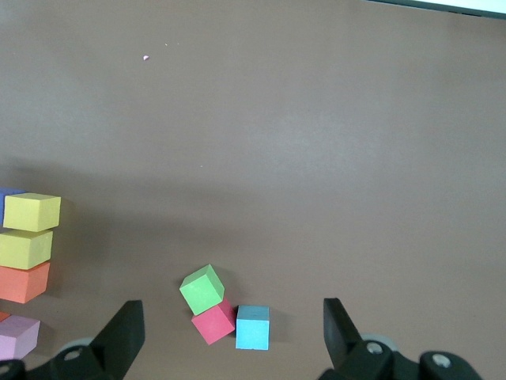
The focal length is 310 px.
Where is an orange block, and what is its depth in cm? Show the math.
Position in the image: (21, 285)
Opposite edges: (24, 270), (24, 302)
Span in pixels = 302 - 270 = 32 px
Physical span ~ 6.2 cm
Depth = focal length * physical span / span in pixels = 310 * 6.2 / 32 = 60.1 cm
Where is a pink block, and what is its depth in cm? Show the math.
Position in the image: (215, 324)
Opposite edges: (199, 332), (233, 311)
Span in pixels = sqrt((233 - 199)**2 + (332 - 311)**2) = 40 px
Physical span ~ 7.3 cm
Depth = focal length * physical span / span in pixels = 310 * 7.3 / 40 = 56.6 cm
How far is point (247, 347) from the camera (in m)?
0.58
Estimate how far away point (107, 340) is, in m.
0.11
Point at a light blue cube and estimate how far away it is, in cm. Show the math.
Position in the image: (251, 326)
Opposite edges: (236, 327), (269, 327)
Span in pixels = 269 - 236 = 33 px
Physical span ~ 6.1 cm
Depth = focal length * physical span / span in pixels = 310 * 6.1 / 33 = 57.3 cm
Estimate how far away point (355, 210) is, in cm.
60.4
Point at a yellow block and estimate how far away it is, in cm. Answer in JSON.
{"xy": [30, 211], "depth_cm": 54.9}
